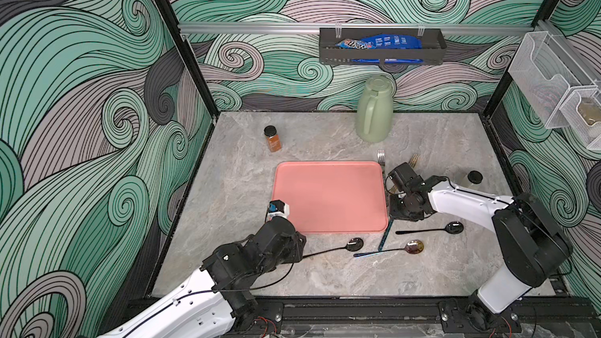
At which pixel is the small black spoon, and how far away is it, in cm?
(453, 228), 87.3 cm
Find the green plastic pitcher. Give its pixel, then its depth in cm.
(375, 111), 97.7 cm
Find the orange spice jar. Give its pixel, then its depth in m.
(274, 143), 1.063 m
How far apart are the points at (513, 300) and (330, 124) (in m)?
0.826
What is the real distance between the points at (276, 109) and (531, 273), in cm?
104.8
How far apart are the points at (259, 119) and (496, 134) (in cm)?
100.8
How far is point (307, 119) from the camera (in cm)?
121.8
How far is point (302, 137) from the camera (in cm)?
116.2
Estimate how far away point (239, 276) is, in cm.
51.4
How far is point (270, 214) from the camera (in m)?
0.698
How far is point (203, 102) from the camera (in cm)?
119.5
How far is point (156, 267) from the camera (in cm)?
88.0
